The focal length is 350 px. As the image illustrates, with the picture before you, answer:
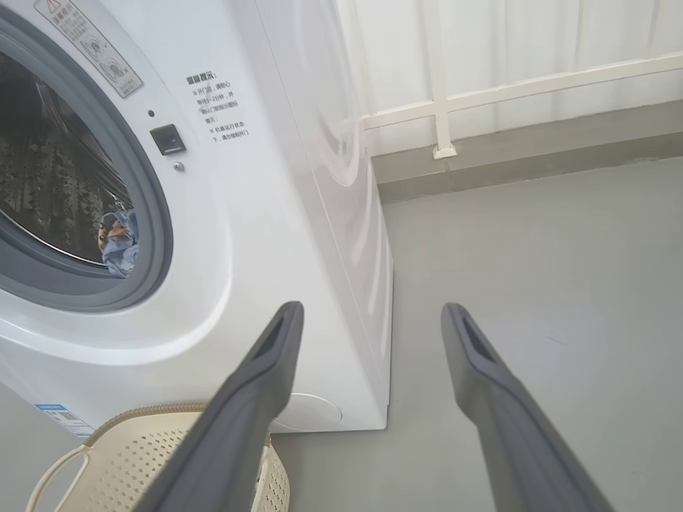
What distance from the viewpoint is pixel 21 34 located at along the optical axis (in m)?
0.28

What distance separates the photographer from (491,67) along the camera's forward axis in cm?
108.6

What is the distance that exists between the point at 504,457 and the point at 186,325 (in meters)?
0.44

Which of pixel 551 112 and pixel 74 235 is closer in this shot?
pixel 74 235

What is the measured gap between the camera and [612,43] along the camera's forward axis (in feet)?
3.25

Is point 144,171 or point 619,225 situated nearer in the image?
point 144,171

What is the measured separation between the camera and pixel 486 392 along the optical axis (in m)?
0.07

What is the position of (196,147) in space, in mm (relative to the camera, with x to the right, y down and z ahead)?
(-121, -90, 304)

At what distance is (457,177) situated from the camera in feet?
3.60

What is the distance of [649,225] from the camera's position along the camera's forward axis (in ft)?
2.42

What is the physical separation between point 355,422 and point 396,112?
0.99 metres

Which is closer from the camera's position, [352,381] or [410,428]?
[352,381]

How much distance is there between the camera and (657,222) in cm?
73.8

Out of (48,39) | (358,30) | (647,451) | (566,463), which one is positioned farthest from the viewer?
(358,30)

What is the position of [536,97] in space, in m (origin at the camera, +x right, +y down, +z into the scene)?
(0.650, -0.530, 1.161)

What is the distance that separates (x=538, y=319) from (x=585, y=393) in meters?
0.16

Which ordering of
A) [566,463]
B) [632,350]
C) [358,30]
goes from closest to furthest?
[566,463] < [632,350] < [358,30]

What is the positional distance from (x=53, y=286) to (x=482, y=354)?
0.55 m

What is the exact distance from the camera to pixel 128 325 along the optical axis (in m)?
0.46

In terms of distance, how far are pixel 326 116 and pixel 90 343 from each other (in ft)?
1.45

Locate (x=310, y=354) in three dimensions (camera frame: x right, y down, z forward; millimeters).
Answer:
(-38, 119, 413)

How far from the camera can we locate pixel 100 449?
19.46 inches

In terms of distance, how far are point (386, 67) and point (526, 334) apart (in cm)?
92.6
